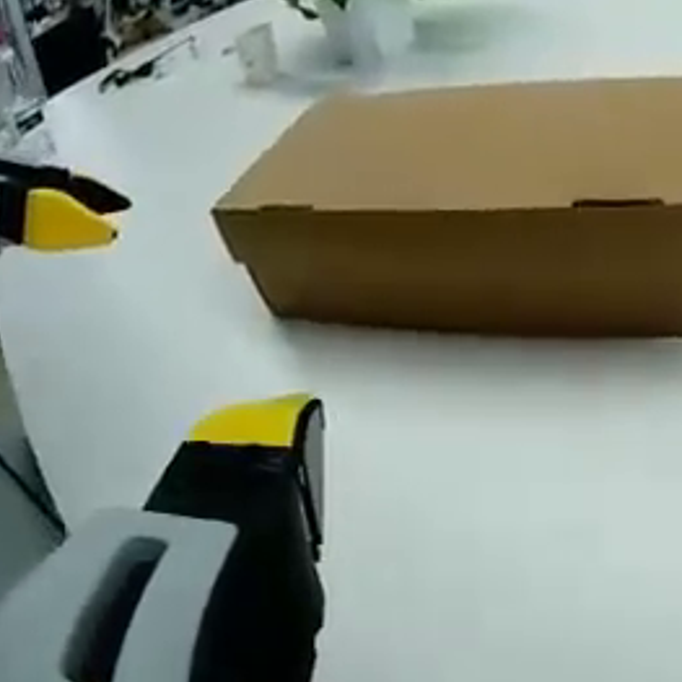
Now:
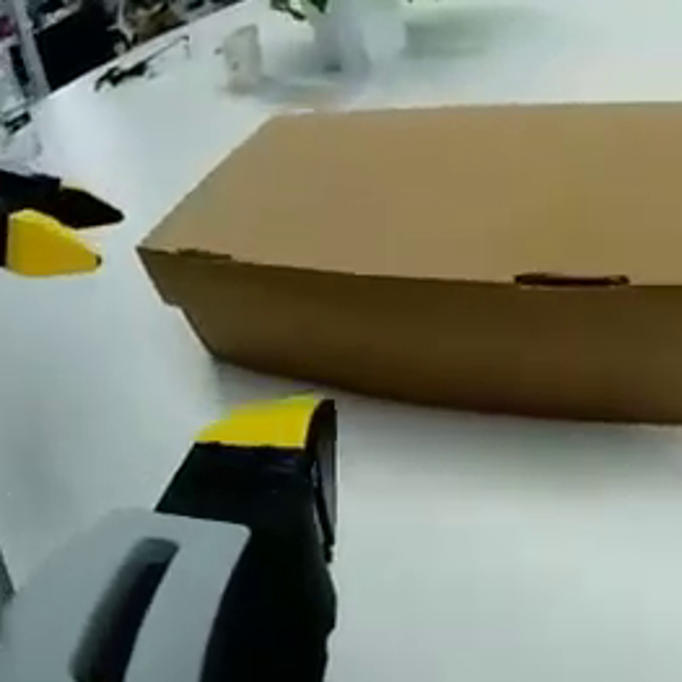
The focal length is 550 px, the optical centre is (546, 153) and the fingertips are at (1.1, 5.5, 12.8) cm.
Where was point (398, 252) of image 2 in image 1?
[446, 197]
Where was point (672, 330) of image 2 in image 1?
out of view
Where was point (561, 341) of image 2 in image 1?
[598, 259]
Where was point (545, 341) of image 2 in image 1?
[576, 266]
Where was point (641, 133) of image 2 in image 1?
[654, 100]
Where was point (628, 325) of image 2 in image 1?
[655, 241]
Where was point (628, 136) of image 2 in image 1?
[643, 102]
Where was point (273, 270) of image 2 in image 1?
[348, 216]
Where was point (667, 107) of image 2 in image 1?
[670, 80]
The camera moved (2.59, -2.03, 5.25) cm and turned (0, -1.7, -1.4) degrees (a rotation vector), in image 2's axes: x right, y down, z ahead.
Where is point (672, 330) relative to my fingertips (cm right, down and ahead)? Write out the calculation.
Match in image 1: out of view, so can't triangulate
Depth by eye ≈ 18.6 cm
Right of the camera ≈ 4.5 cm
Down from the camera ≈ 6.3 cm
From the fingertips = (right, down, depth) - fingertips = (4.5, 6.3, 18.6) - (1.1, 5.5, 12.8) = (3.4, 0.8, 5.8) cm
Would closing now pinch that exact spot? no
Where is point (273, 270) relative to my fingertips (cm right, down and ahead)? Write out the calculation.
Match in image 1: (348, 216)
Lens distortion: too large to triangulate
Depth by eye ≈ 20.8 cm
Right of the camera ≈ -11.5 cm
Down from the camera ≈ 5.0 cm
From the fingertips = (right, down, depth) - fingertips = (-11.5, 5.0, 20.8) - (1.1, 5.5, 12.8) = (-12.6, -0.5, 8.0) cm
Would closing now pinch that exact spot? no
